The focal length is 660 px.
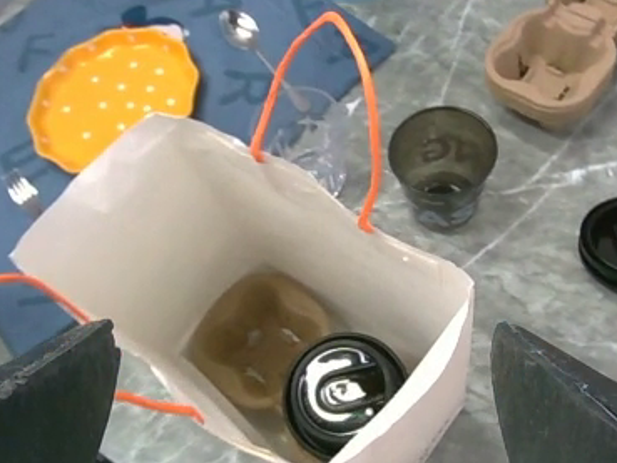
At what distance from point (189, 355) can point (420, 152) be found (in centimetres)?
26.9

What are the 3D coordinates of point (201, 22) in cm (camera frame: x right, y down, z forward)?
(-12.5, -24.5, 78.3)

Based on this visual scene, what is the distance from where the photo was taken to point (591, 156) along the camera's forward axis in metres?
0.618

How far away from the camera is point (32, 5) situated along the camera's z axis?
2.826 feet

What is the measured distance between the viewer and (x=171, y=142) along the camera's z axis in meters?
0.385

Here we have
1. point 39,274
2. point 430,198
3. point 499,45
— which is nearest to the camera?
point 39,274

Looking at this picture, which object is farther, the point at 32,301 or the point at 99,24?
the point at 99,24

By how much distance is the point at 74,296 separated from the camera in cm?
38.8

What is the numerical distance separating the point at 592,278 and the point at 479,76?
0.805 ft

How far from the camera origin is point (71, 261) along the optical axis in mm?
378

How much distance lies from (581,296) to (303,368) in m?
0.266

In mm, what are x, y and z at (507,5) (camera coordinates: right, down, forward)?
(217, -246, 720)

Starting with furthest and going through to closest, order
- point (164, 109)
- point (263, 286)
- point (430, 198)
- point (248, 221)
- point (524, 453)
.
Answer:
point (164, 109) → point (263, 286) → point (430, 198) → point (248, 221) → point (524, 453)

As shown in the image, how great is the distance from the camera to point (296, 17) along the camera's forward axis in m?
0.762

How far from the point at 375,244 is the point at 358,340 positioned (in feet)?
0.398

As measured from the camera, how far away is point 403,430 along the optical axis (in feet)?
1.000

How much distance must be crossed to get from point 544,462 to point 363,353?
0.330 m

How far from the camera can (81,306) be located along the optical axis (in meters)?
0.394

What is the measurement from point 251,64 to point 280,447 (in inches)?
16.65

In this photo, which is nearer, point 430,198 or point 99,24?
point 430,198

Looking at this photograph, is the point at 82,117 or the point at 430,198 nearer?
the point at 430,198

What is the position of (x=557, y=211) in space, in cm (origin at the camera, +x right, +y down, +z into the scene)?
(22.9, -1.8, 59.8)

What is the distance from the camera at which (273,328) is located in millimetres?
579
